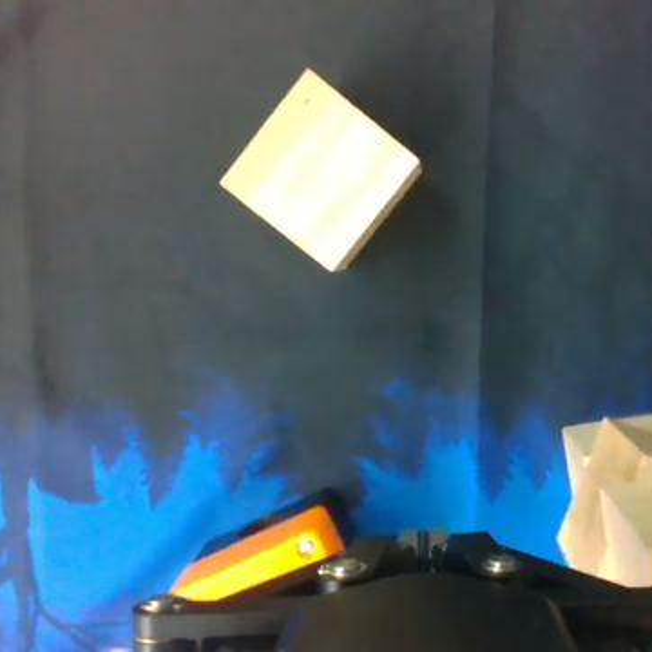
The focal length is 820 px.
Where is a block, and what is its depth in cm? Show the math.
Position in the image: (321, 174)
Opposite edges: (263, 126), (382, 220)
Size in the image = sqrt((382 - 263)^2 + (220 - 126)^2) = 152 px
Physical size ≈ 6.2 cm
Distance from the camera = focal length * physical size / size in the image = 820 * 6.2 / 152 = 33.4 cm
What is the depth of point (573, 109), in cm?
39.6
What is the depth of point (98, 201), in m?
0.396
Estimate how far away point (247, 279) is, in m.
0.402
